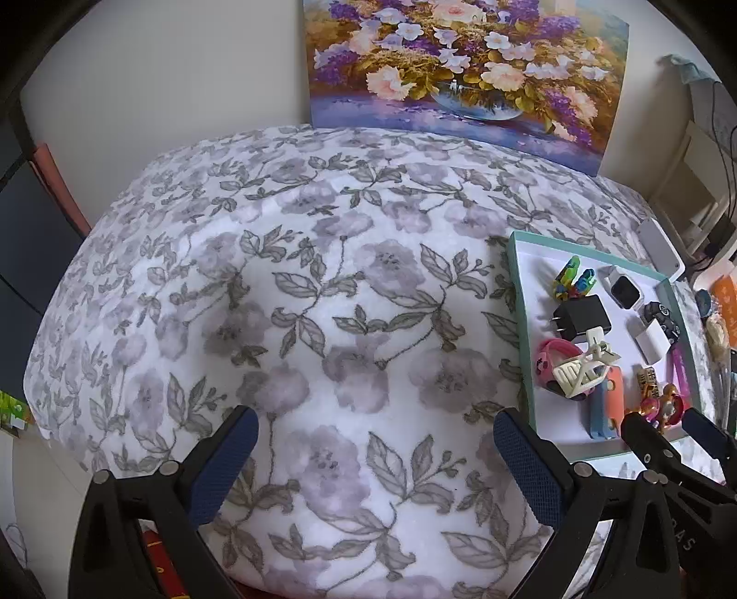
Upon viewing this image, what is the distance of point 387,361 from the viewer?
235mm

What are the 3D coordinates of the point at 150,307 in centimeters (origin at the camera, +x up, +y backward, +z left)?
(2.1, -26.8, 27.2)

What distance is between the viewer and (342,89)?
385 millimetres

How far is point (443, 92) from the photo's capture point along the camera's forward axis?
0.36 m

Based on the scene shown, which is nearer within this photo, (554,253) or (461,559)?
(461,559)

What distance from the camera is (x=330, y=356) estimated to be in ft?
0.78

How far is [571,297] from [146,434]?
1.468 ft

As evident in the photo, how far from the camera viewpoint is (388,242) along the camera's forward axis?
0.30 metres

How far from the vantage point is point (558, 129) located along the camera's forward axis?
34.6cm

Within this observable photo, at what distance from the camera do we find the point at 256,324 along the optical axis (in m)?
0.26

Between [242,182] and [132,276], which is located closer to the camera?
[132,276]

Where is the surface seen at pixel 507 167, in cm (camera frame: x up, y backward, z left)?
(25.6, -37.1, -21.8)

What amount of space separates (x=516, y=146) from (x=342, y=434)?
21.65 inches

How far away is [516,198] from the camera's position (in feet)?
1.10

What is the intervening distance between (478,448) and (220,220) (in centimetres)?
38.9

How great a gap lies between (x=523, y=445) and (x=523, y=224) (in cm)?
30.9

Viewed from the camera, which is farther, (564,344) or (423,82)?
(423,82)
